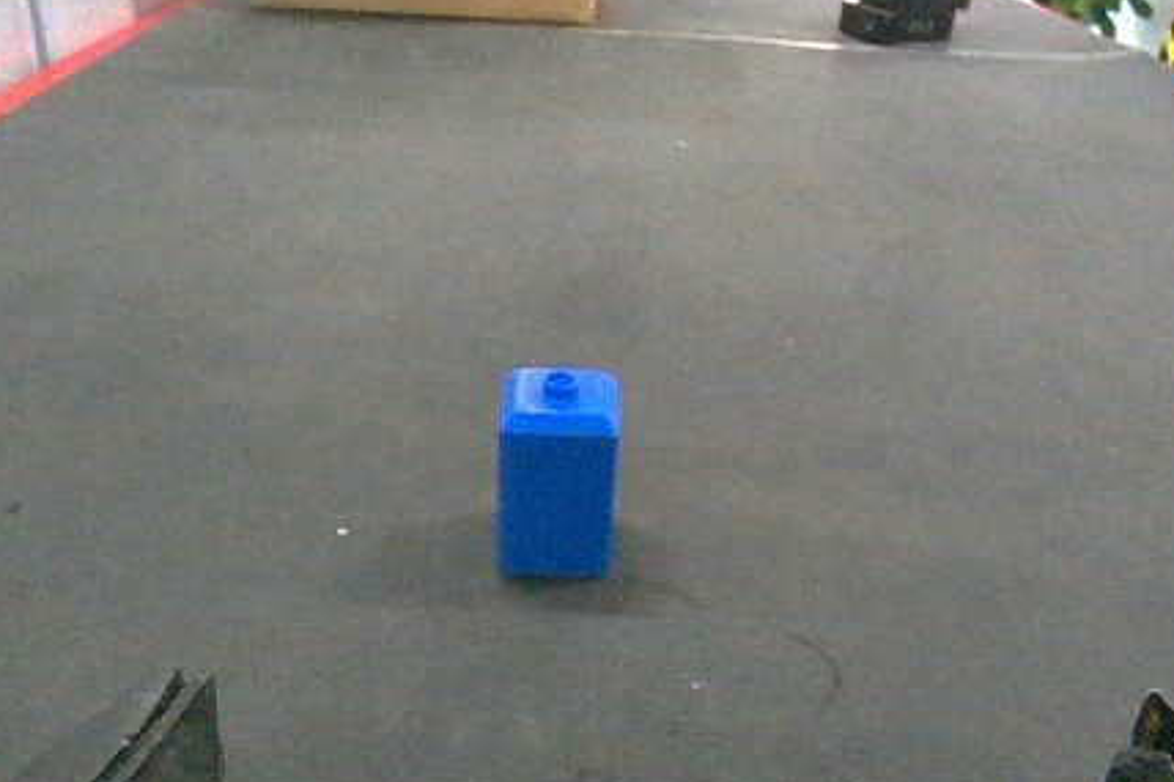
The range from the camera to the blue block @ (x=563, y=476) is 424 mm.
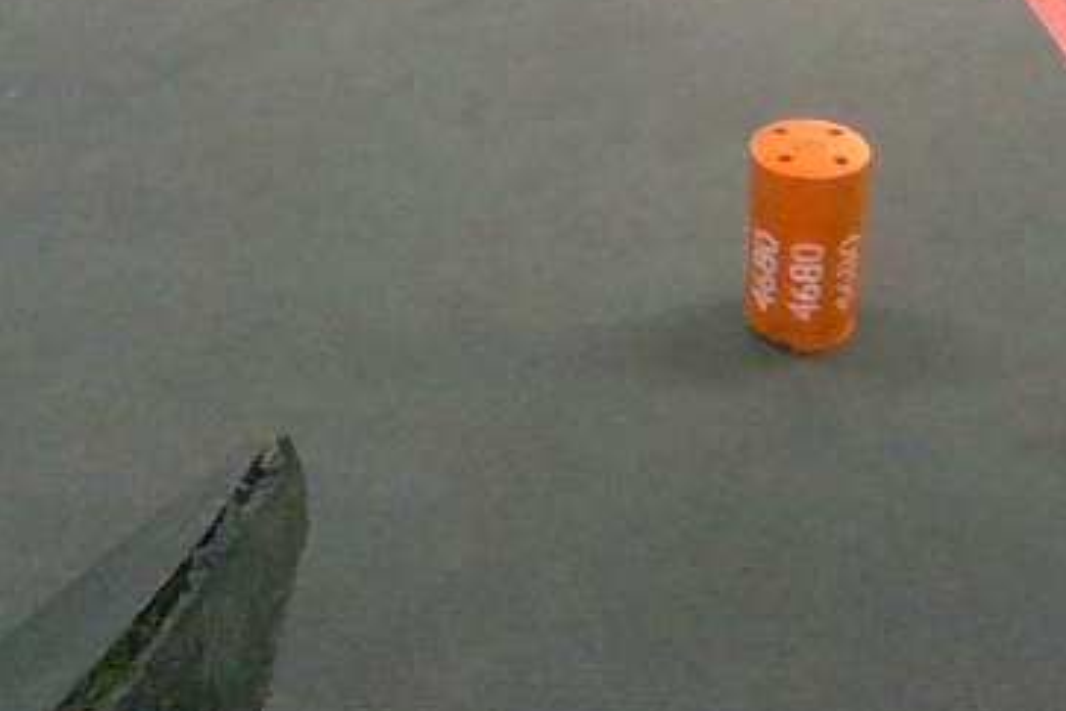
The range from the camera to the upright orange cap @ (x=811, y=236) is 438 mm.
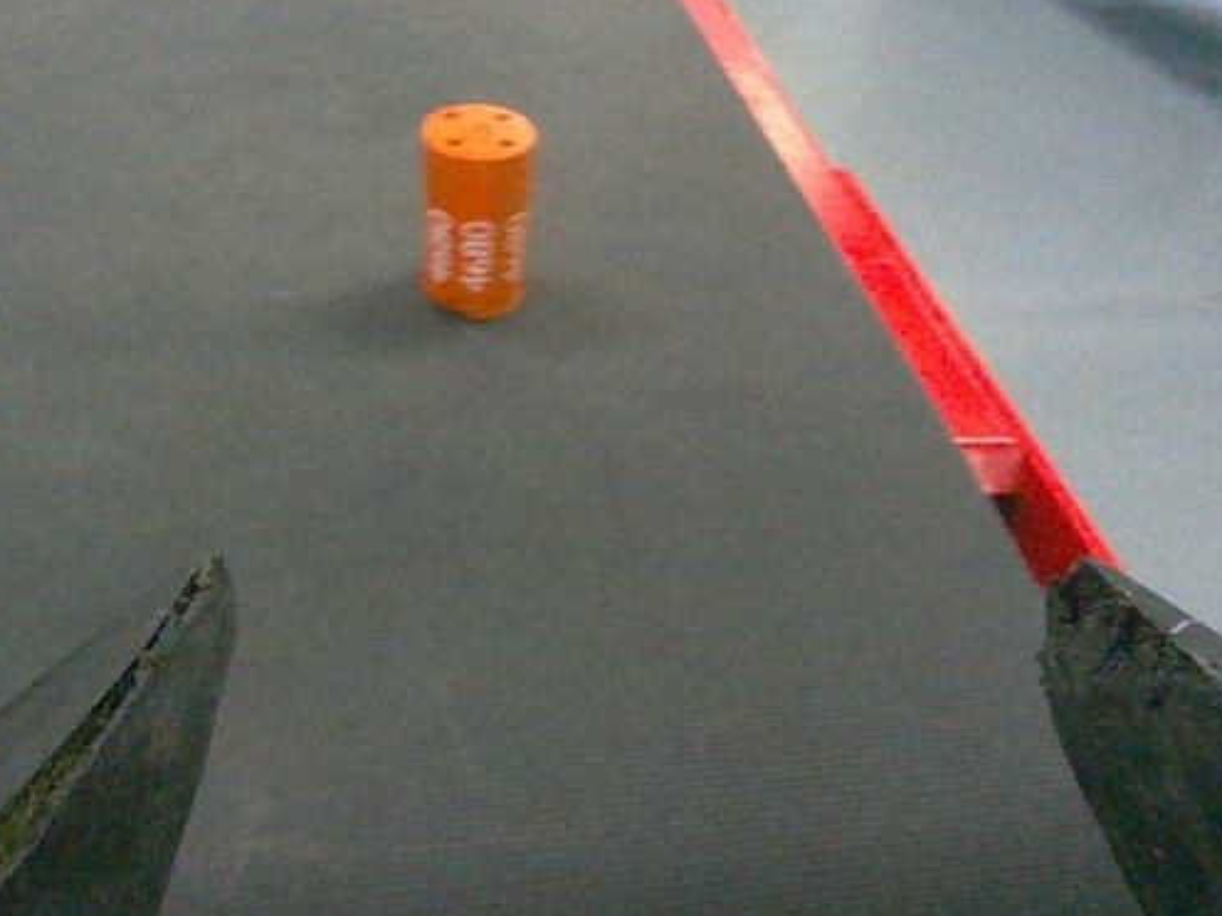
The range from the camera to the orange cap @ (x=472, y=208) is 397 mm.
